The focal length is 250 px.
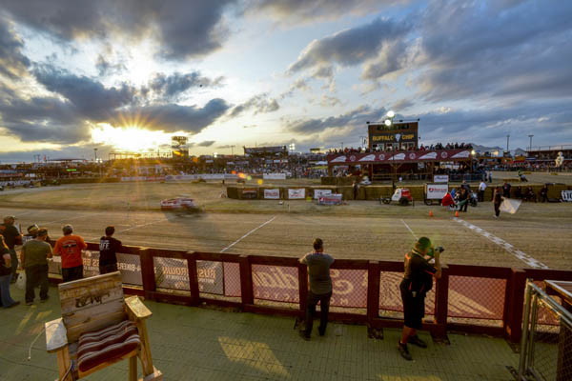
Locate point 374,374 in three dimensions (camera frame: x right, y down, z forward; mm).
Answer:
(1324, 2770, 3785)

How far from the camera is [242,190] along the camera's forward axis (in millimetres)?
28281

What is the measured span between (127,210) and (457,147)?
43692 millimetres

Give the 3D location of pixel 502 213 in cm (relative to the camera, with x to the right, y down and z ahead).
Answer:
(1500, 162, 1744)

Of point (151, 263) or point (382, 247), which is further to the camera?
point (382, 247)

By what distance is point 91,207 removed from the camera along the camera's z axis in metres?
25.3

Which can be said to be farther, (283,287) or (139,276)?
(139,276)

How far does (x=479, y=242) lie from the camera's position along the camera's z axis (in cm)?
1134

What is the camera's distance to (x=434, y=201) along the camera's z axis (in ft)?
72.3

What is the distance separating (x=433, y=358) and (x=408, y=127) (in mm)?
47657

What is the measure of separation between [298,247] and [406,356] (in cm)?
734

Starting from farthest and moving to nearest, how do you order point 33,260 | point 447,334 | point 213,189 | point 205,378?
point 213,189 > point 33,260 > point 447,334 > point 205,378

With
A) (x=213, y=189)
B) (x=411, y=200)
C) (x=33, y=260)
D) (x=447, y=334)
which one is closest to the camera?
(x=447, y=334)

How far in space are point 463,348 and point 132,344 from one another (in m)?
5.16

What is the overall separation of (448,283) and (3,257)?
9.25 m

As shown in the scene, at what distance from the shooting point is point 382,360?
4.05 m

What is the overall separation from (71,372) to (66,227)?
12.6 feet

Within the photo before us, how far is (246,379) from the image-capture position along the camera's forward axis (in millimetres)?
3746

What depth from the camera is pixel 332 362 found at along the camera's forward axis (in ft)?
13.2

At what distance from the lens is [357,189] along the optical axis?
25.8m

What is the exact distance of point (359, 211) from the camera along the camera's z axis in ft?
63.7

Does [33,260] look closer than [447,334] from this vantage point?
No

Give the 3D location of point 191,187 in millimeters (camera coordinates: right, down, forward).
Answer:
(-16559, -582, 44000)
